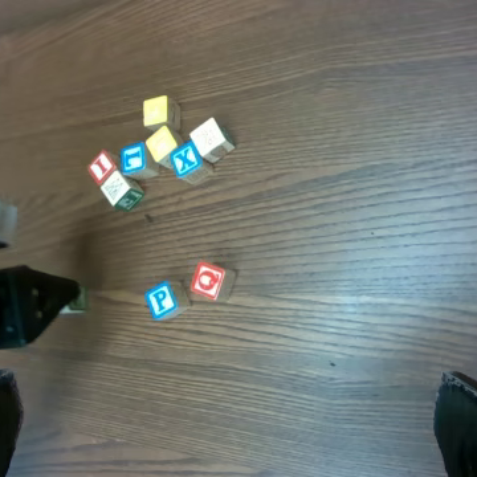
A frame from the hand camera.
Estimate how far the cube at (x=121, y=191) sits to the left or right of the gripper tips. I need it in millimeters. Roughly is fine.
Left 116 mm.
Sideways adjustment for the block at (x=168, y=302), in millimeters? Roughly is fine.
Left 58 mm.
